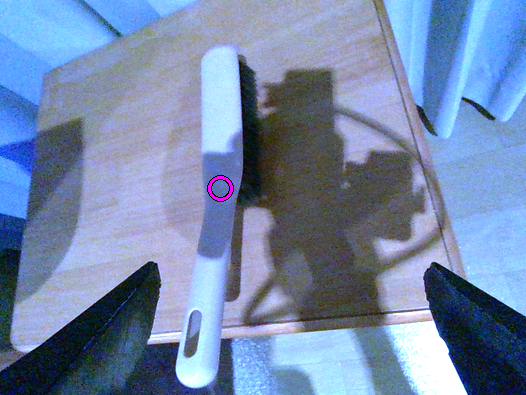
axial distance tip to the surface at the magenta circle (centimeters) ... 17.3
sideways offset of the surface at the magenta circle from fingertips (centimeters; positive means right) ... -4.5
